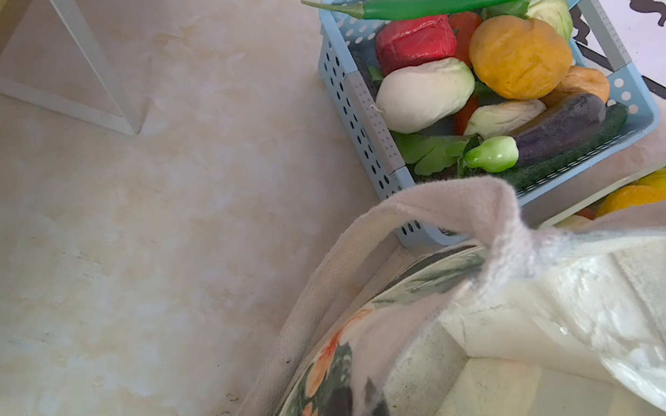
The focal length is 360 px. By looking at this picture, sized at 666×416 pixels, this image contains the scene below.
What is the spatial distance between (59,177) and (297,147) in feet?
0.623

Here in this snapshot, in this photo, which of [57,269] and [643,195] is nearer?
[57,269]

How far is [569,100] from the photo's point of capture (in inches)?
11.99

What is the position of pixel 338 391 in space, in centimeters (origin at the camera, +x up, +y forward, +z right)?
(-3.9, 8.4, 0.2)

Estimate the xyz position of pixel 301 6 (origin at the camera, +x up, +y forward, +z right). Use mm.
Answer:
(197, 377, -31)

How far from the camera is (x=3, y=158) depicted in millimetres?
290

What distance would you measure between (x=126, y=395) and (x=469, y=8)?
0.406 m

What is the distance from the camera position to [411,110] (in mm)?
285

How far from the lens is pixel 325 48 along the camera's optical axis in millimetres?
311

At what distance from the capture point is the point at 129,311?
0.936ft

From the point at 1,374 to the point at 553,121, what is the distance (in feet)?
1.463

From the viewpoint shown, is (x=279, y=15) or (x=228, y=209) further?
(x=279, y=15)

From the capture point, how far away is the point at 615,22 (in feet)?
1.488

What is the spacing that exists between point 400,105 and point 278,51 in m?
0.148

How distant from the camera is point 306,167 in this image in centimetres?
34.0

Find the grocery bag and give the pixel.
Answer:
(574, 298)

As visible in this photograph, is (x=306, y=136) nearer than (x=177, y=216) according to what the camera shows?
No

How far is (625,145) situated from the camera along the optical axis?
1.071 ft
